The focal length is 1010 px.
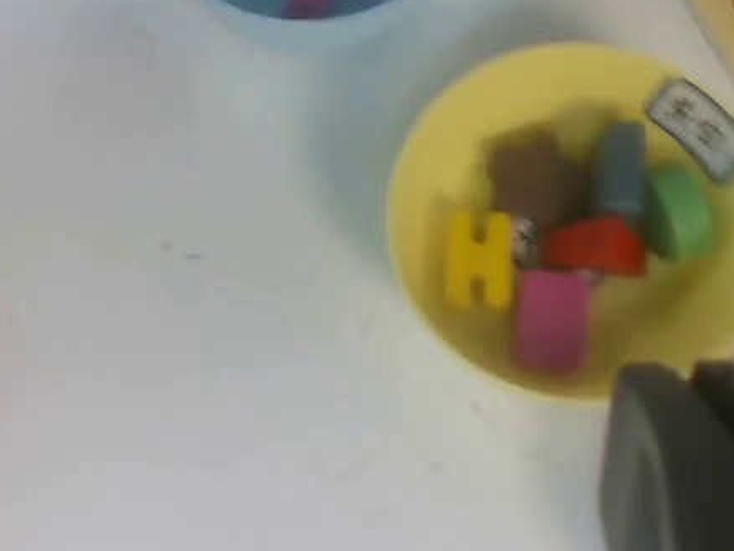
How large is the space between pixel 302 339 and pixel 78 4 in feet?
0.545

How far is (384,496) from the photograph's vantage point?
35.4cm

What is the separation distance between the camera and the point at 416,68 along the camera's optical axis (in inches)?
15.60

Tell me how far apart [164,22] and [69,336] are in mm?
131

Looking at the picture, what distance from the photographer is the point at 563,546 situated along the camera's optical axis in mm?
351

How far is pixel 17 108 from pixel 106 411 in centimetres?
12.6

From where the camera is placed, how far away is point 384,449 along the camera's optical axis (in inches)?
14.11

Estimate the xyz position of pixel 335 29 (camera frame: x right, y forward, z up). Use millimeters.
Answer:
(-11, 344, 84)

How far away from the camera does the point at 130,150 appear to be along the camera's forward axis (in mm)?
386

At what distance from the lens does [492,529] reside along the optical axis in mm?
352

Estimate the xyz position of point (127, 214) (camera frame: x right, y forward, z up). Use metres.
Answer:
(-0.091, 0.379, 0.023)

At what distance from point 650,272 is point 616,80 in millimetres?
68

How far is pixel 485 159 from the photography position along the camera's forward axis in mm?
371

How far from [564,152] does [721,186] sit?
0.055 meters

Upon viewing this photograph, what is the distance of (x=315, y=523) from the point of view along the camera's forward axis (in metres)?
0.352

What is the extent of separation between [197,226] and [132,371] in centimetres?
5.9

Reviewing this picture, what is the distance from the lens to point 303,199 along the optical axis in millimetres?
382

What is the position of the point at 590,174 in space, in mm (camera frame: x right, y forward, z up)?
(79, 369, 36)
